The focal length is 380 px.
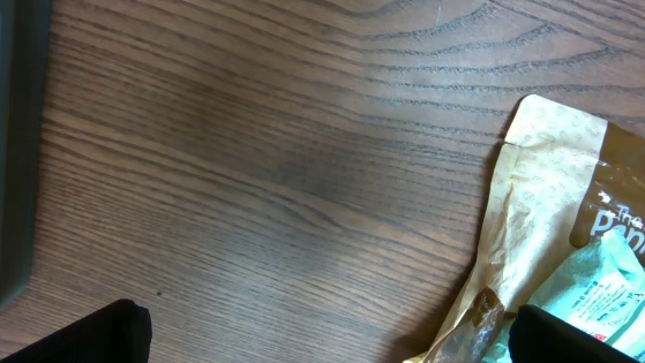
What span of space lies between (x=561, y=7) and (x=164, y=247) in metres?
0.251

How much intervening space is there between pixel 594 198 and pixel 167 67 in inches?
9.02

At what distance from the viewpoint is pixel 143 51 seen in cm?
19.8

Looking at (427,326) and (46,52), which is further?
(427,326)

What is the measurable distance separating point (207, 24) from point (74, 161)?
11.2 centimetres

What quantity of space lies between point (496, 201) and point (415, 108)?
0.067 meters

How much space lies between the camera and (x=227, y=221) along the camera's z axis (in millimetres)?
222

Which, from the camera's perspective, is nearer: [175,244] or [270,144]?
[270,144]

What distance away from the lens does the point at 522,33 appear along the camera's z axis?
0.608ft

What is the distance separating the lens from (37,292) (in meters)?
0.244

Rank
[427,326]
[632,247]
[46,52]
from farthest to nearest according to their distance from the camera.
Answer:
[427,326] → [46,52] → [632,247]

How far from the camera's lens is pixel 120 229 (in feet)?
0.746

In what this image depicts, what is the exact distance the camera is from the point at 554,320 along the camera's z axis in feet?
0.265

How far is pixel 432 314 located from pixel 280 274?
98 millimetres

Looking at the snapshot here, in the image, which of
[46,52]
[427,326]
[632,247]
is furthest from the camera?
[427,326]

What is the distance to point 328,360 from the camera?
0.246m

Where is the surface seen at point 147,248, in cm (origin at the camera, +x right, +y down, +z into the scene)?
(-10.8, 4.1, 23.0)

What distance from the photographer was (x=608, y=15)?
181 mm

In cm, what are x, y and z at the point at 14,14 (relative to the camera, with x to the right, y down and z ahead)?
(-13.1, -7.1, 16.1)

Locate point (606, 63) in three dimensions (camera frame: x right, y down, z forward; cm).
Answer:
(14.2, -5.9, 18.7)

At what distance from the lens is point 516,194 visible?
19.3 cm

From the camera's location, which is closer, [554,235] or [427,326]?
[554,235]

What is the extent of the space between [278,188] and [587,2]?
18.1cm
